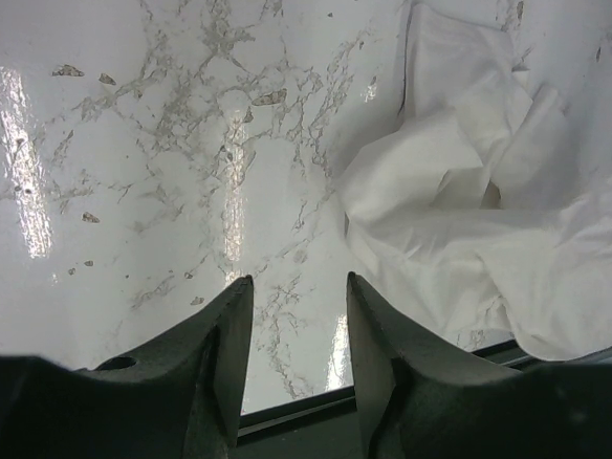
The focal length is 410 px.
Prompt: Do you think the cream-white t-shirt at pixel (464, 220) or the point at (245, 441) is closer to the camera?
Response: It's the cream-white t-shirt at pixel (464, 220).

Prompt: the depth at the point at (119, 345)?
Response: Close to 31.6 centimetres.

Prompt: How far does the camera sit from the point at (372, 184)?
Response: It's 30.6 centimetres away.

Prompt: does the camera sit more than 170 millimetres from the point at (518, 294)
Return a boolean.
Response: true

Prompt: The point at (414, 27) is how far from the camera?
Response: 31.3 centimetres from the camera.

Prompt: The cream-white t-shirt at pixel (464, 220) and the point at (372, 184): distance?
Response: It's about 9.0 centimetres.

